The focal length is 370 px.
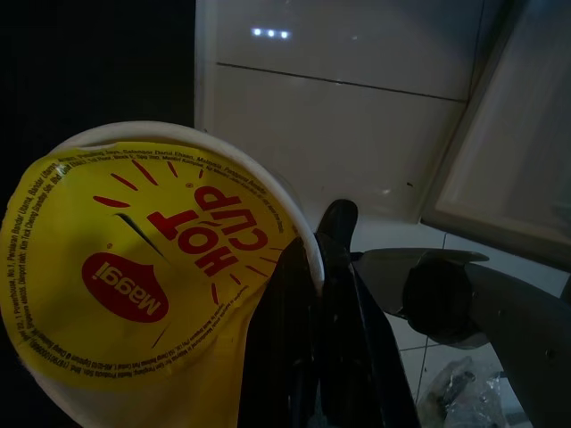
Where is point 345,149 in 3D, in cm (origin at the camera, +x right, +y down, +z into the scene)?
(11.4, -11.6, 68.7)

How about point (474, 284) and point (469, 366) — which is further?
point (469, 366)

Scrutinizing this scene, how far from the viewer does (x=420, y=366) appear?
0.845m

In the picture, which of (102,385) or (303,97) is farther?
(303,97)

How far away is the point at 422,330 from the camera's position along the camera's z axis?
1.282 feet

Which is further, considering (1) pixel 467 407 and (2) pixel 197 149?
(1) pixel 467 407

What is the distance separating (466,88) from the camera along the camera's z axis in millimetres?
731

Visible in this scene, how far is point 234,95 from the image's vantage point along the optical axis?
1.976 ft

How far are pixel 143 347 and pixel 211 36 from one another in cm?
55.3

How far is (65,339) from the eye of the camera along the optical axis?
0.110m

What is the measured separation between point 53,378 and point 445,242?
2.683 ft

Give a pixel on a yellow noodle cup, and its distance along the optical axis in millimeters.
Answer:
[146, 277], 128 millimeters

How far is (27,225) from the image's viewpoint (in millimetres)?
99

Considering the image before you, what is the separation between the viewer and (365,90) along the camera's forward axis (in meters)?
0.665

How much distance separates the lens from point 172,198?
0.112 m

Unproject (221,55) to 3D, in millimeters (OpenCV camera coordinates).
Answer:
(-102, -249, 582)

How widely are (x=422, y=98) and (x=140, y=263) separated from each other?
69.8 centimetres

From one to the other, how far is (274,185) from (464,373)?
1013mm
